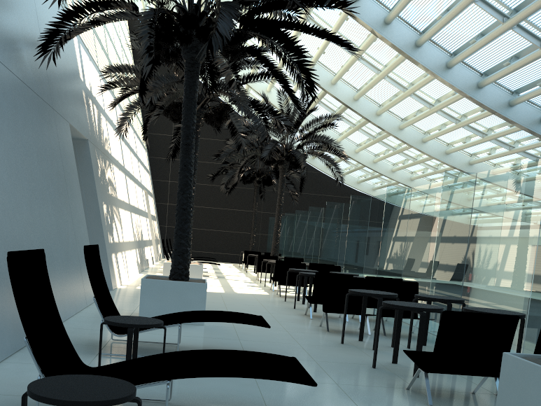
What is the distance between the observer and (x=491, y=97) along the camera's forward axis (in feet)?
54.6

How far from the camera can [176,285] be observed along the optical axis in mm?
9090

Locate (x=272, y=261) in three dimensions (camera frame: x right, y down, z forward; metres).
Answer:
(0.07, 1.86, 19.52)

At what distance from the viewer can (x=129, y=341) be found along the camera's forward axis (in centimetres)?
529

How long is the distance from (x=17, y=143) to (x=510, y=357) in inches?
239

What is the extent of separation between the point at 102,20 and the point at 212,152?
2424cm

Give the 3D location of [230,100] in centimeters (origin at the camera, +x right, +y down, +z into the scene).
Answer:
(-99, -245, 1557)

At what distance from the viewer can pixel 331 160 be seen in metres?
23.6

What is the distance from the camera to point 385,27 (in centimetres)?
1640

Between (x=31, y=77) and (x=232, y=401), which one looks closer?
(x=232, y=401)

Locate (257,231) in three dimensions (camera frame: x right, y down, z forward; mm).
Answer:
(-714, 1605, 34580)

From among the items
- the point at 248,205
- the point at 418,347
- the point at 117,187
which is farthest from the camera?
the point at 248,205

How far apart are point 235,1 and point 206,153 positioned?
84.4 ft

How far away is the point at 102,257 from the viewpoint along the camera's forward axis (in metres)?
13.3

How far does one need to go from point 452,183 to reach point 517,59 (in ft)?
22.8

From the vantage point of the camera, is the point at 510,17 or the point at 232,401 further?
the point at 510,17

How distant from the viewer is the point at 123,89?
54.2 ft

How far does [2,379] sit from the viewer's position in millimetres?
4916

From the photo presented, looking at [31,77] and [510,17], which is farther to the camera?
[510,17]

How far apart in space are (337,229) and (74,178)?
29.6 feet

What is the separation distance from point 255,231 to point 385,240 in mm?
19290

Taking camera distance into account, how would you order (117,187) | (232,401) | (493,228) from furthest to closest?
(117,187) → (493,228) → (232,401)

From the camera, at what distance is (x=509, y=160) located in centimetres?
2220
